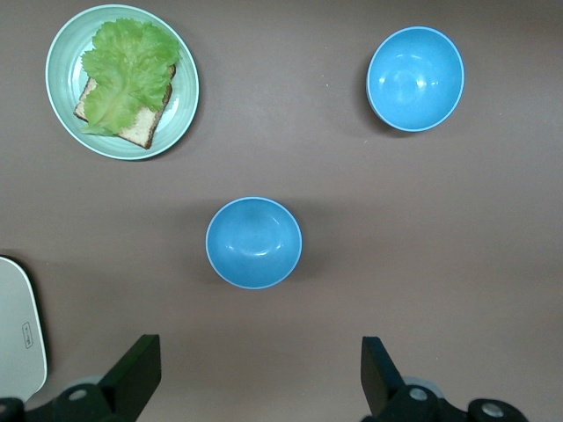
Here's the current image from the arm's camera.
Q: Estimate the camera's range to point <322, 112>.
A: Approx. 0.500 m.
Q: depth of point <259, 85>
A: Approx. 0.487 m.
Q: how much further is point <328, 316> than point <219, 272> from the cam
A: Approx. 0.081 m.
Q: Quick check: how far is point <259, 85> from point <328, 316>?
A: Approx. 0.377 m.
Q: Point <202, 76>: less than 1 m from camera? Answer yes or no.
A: Yes.
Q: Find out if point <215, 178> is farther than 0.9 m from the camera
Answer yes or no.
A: No.
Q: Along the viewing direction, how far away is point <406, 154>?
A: Approx. 0.518 m.
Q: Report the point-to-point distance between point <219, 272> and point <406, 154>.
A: Approx. 0.330 m.
